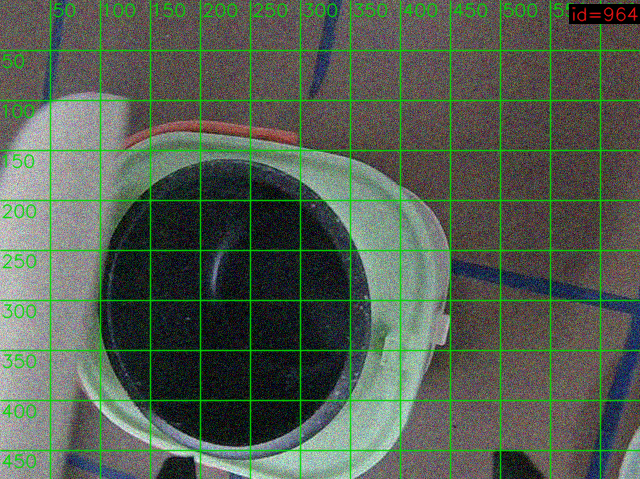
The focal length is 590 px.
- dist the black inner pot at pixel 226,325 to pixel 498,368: 19 cm
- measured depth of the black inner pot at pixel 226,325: 39 cm
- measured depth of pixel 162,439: 29 cm
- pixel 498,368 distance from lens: 40 cm
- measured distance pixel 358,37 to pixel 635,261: 24 cm
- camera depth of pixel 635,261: 38 cm
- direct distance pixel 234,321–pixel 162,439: 11 cm
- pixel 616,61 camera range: 38 cm
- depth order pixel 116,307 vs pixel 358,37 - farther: Pixel 358,37
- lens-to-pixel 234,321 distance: 39 cm
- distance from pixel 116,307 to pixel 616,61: 33 cm
